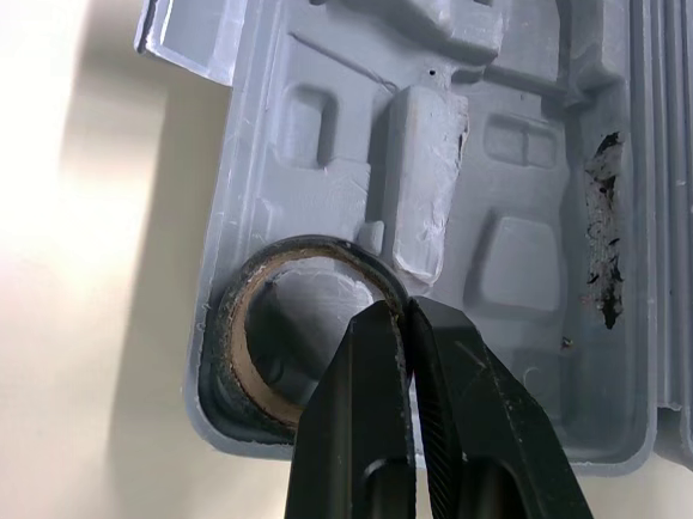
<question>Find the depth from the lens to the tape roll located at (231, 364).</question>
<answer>98 millimetres.</answer>
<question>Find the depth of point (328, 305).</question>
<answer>106 millimetres.</answer>
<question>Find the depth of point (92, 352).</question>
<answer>108 millimetres.</answer>
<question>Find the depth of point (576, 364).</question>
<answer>130 millimetres.</answer>
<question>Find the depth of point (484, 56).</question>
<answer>137 millimetres.</answer>
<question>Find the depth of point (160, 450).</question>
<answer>106 millimetres.</answer>
